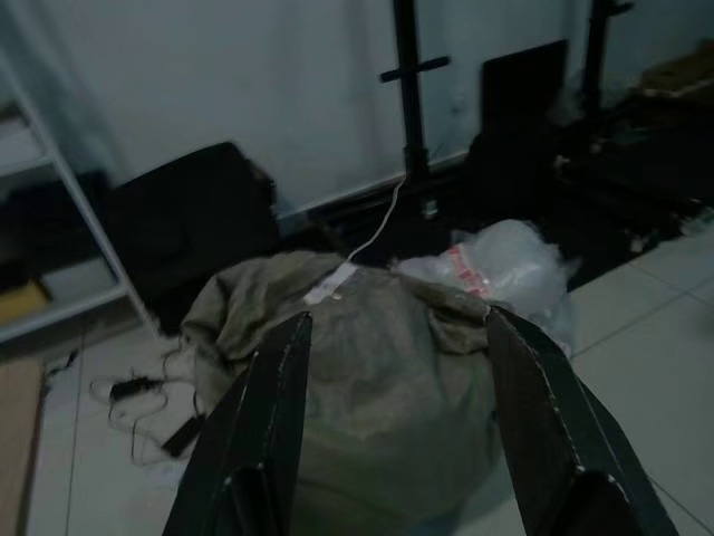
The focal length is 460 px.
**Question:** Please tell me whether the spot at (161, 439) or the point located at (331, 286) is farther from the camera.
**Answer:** spot at (161, 439)

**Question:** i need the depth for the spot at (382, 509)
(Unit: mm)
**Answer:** 691

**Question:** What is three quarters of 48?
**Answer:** It's 36.

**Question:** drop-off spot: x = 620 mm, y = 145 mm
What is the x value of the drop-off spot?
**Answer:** The x value of the drop-off spot is 620 mm.

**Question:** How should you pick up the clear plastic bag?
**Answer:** Pinch a loose fold of the plastic gently and lift slowly so it doesn't tear.

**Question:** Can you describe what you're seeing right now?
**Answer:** I see a dim room with a tiled floor, where a large grey-green cloth is bunched up between my gripper fingers, with a clear plastic bag, cables, black stands and a shelf around it.

